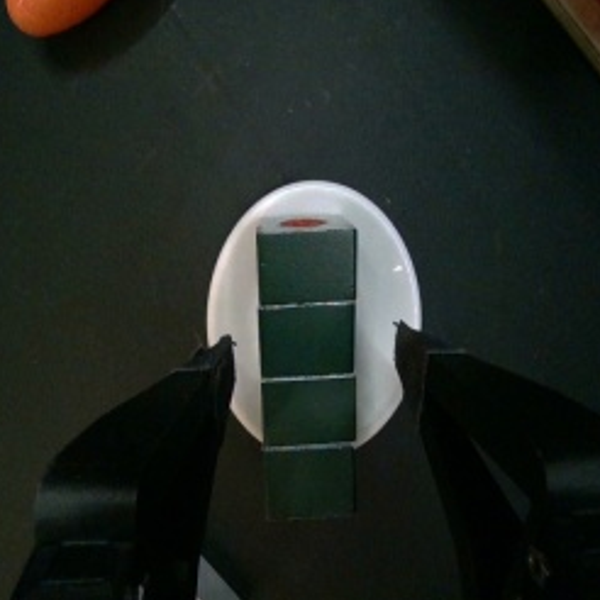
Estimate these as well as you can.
Where in the image can you see a small white plate?
Answer: [237, 284]
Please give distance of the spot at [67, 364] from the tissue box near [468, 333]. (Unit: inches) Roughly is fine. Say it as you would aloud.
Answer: No tissue box in this image.
How far away from the viewer does the spot at [262, 159] sit? (Unit: inches) Roughly is fine. Say it as you would aloud.
Answer: Six inches.
